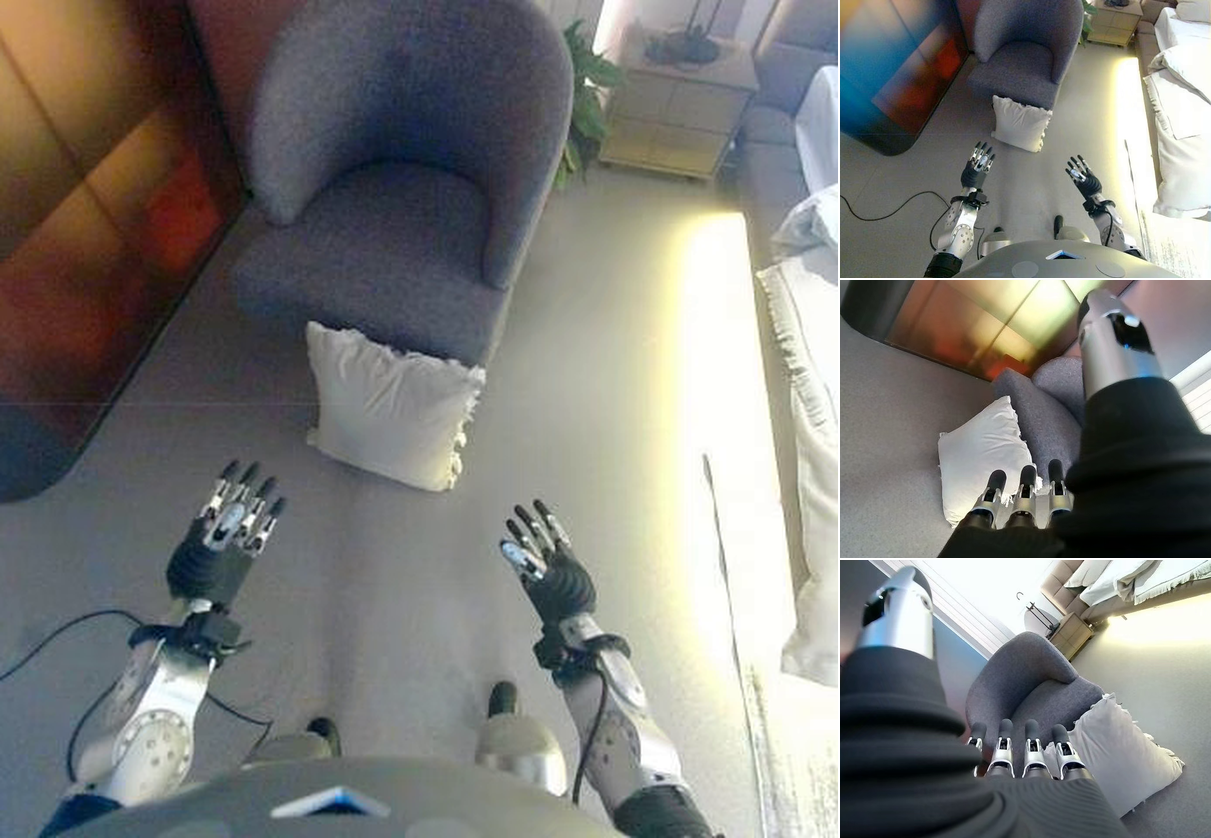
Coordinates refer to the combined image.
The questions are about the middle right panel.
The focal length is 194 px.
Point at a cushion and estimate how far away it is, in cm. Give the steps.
Location: (982, 459)
Opposite edges: (941, 477), (1026, 443)
Size in pixels = √((1026 - 941)² + (477 - 443)²) = 92 px
Real size ≈ 32.7 cm
Distance from the camera = focal length · real size / size in pixels = 194 · 32.7 / 92 = 69.0 cm
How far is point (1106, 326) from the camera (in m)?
0.072
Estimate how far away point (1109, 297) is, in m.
0.080
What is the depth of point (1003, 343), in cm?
130.0
